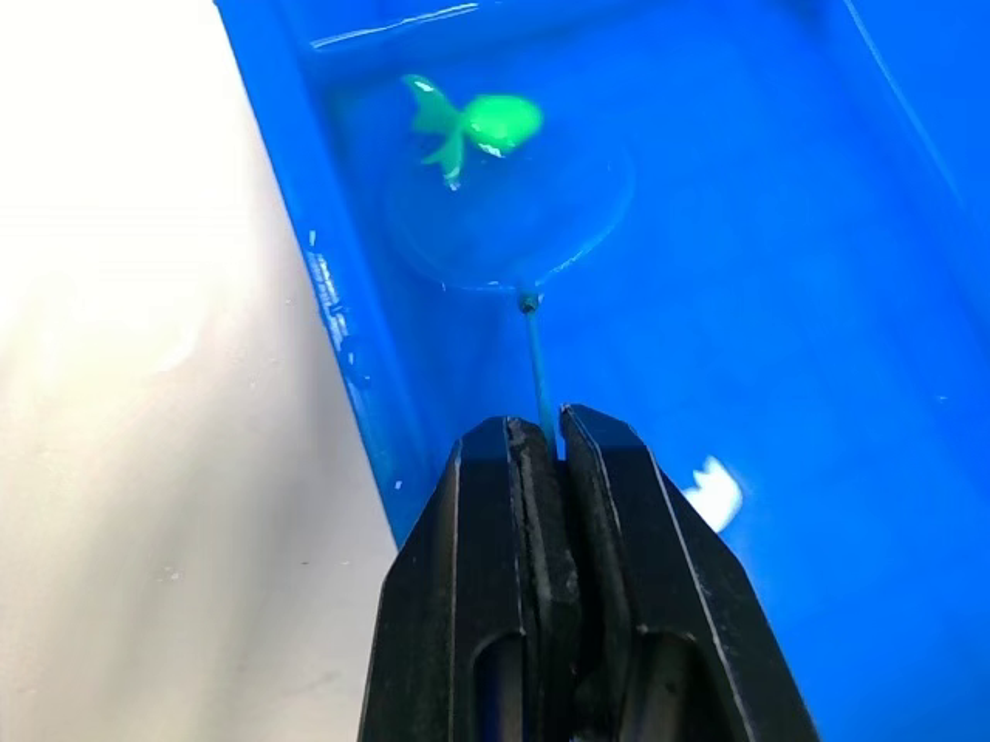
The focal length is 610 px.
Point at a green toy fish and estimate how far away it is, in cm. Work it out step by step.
Position in the image: (497, 122)
Edges: (453, 189), (472, 101)
Size in pixels = √((472 − 453)² + (189 − 101)²) = 90 px
Real size ≈ 2.5 cm
Distance = focal length × real size / size in pixels = 610 × 2.5 / 90 = 16.9 cm
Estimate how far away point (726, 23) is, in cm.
19.1
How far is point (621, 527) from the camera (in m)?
0.063
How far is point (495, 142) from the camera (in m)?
0.168
